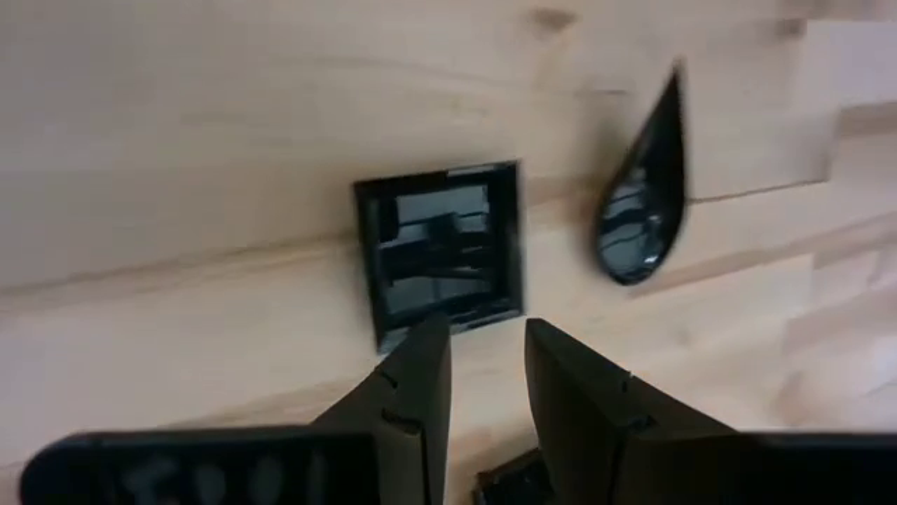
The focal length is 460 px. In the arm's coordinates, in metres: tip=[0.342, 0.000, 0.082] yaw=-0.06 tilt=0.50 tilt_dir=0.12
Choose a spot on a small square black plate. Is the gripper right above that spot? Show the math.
Small square black plate: pixel (437, 216)
Where the gripper would land: (401, 272)
Offset right in the picture ≈ 0.014 m
Offset up in the picture ≈ 0.019 m
Picture right, in the arm's axes = (cos(yaw), sin(yaw)) = (cos(-0.06), sin(-0.06)) = (0.998, -0.060)
Picture up, in the arm's axes = (-sin(yaw), cos(yaw)) = (0.060, 0.998)
Move = offset right × picture right + offset up × picture up = 0.014 × (0.998, -0.060) + 0.019 × (0.060, 0.998) = (0.015, 0.018) m
Goal = tip + move = (0.342, 0.000) + (0.015, 0.018) = (0.357, 0.018) m
Length of the move = √(0.015² + 0.018²) = 0.023 m
Lined up (within 0.02 m)? 0.023 ≥ 0.02, so no
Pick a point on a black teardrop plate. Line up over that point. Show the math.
Black teardrop plate: pixel (642, 202)
Where the gripper would land: (401, 272)
Offset right in the picture ≈ 0.110 m
Offset up in the picture ≈ 0.018 m
Picture right, in the arm's axes = (cos(yaw), sin(yaw)) = (cos(-0.06), sin(-0.06)) = (0.998, -0.060)
Picture up, in the arm's axes = (-sin(yaw), cos(yaw)) = (0.060, 0.998)
Move = offset right × picture right + offset up × picture up = 0.110 × (0.998, -0.060) + 0.018 × (0.060, 0.998) = (0.111, 0.011) m
Goal = tip + move = (0.342, 0.000) + (0.111, 0.011) = (0.453, 0.011) m
Length of the move = √(0.111² + 0.011²) = 0.112 m
Lined up to begin with (within 0.02 m)? 0.112 ≥ 0.02, so no
